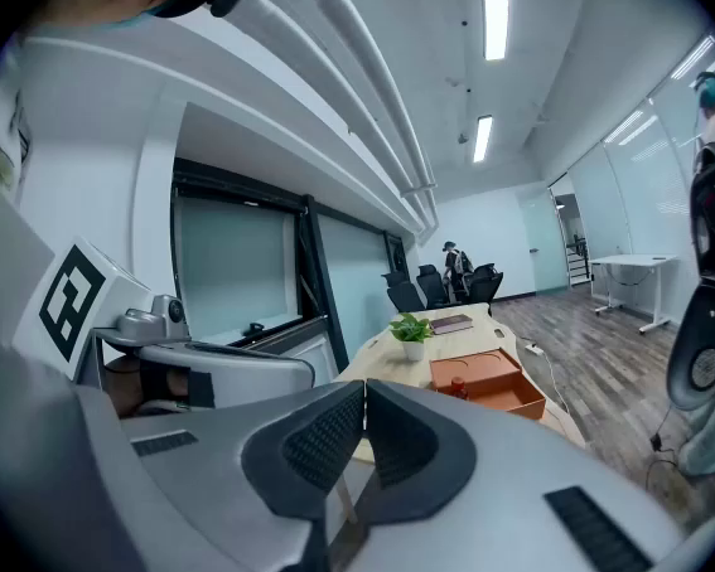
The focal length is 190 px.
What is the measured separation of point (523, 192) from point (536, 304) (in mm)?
2482

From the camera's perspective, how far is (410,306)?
193.5 centimetres

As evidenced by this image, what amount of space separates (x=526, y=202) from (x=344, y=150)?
4333 mm

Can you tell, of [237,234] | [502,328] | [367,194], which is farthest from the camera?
[367,194]

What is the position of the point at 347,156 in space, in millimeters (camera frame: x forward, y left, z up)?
(1255, 81, 954)

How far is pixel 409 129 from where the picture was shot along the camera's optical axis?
103.3cm

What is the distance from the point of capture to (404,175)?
1708 millimetres

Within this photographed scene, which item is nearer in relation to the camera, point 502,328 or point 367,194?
point 502,328

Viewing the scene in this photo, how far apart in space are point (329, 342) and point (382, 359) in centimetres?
56.0

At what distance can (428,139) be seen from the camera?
277.5 cm

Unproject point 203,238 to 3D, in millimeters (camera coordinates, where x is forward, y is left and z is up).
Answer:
(780, 750, 230)

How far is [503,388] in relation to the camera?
0.399 metres

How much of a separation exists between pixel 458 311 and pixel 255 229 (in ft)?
4.890

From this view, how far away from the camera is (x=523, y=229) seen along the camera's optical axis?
3.218 metres

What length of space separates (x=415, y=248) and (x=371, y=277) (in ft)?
5.770

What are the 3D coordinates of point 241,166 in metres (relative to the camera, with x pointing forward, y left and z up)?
(0.779, 0.577, 0.588)

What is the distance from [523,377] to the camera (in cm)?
36.4

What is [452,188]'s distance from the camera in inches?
156.06

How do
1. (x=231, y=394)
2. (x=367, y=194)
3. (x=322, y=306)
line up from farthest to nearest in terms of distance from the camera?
(x=367, y=194), (x=322, y=306), (x=231, y=394)

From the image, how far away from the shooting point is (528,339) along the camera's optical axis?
181.1 cm

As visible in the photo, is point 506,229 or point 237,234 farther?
point 506,229

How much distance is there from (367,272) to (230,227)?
5.085 feet

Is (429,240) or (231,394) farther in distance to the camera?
(429,240)
